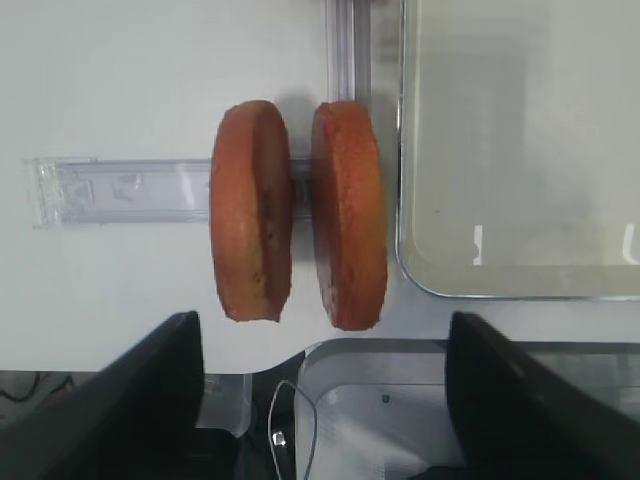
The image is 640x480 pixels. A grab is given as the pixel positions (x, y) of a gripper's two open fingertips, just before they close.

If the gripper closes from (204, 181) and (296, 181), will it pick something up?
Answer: Yes

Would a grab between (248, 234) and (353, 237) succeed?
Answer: No

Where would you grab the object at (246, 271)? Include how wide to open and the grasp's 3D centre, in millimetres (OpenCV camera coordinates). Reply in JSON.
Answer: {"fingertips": [[200, 221], [304, 217]], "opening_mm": 42, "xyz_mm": [-28, 1, 197]}

